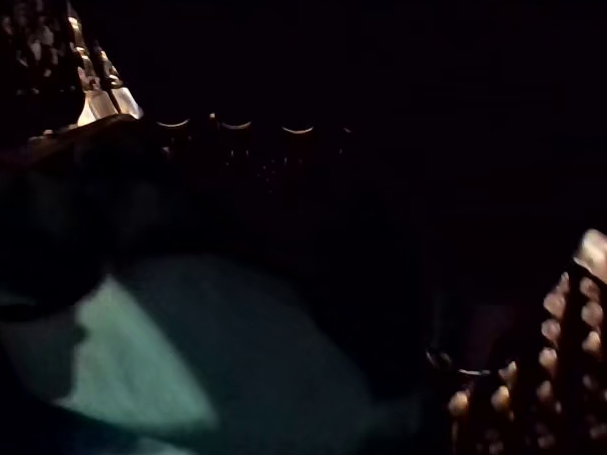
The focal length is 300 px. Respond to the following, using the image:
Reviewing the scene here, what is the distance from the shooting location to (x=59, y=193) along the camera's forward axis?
0.195ft

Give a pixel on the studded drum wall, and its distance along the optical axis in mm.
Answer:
(538, 386), 53 mm

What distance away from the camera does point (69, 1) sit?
8.3 centimetres

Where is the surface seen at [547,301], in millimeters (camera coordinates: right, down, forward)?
(45, 14, 54)

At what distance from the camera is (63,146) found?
0.061 meters

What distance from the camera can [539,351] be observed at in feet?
0.178

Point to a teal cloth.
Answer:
(179,354)

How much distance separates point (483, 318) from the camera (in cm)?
6.2

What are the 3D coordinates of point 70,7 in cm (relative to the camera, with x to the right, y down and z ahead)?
(-7.0, -6.6, 9.1)

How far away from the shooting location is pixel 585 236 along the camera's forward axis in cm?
5.5

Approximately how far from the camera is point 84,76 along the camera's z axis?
0.102m

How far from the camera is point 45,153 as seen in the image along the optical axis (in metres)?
0.059
